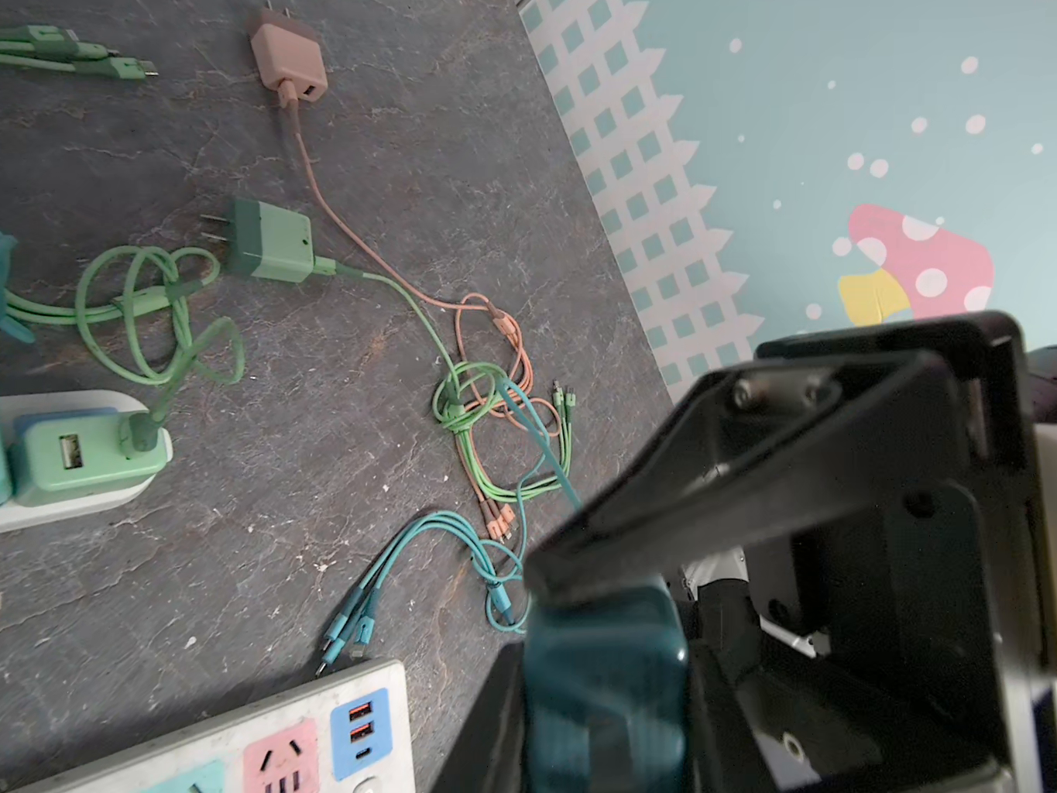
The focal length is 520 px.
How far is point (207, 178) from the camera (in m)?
0.34
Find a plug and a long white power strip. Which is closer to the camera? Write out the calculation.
Plug: at (283, 42), depth ≈ 37.8 cm
Long white power strip: at (279, 781), depth ≈ 26.0 cm
Depths: 26.0 < 37.8
Answer: long white power strip
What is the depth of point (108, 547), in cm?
25.5
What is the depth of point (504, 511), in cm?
45.1
